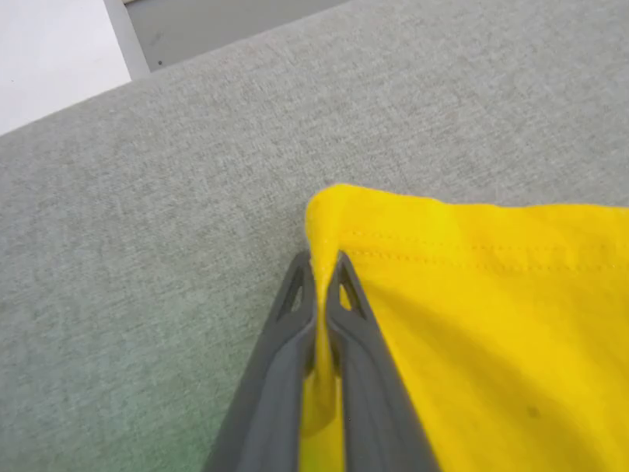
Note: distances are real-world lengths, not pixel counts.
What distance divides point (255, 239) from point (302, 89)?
0.054 m

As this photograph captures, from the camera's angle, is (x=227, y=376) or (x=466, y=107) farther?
(x=466, y=107)

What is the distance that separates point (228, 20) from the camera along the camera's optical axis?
0.584 metres

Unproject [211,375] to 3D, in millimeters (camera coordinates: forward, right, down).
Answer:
(92, -25, 34)

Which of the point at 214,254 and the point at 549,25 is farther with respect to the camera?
the point at 549,25

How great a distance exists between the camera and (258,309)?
0.324 feet

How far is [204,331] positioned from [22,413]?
0.048m

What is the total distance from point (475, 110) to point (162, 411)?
0.122 metres

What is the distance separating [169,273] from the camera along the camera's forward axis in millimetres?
101

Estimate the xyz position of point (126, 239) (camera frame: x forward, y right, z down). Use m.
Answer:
(0.105, -0.053, 0.001)

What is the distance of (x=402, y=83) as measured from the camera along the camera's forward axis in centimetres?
12.4

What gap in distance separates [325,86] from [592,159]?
0.276 feet

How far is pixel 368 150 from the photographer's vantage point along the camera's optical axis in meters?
0.114

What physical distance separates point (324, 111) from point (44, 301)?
0.319 feet

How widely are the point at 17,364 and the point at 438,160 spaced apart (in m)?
0.127

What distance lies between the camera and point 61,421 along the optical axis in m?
0.088

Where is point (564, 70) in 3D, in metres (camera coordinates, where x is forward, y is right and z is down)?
(0.125, 0.083, -0.055)

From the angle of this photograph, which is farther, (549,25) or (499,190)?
(549,25)

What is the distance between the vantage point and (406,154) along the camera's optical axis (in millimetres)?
113

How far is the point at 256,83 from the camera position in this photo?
12.6 cm

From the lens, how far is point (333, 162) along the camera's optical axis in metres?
0.113
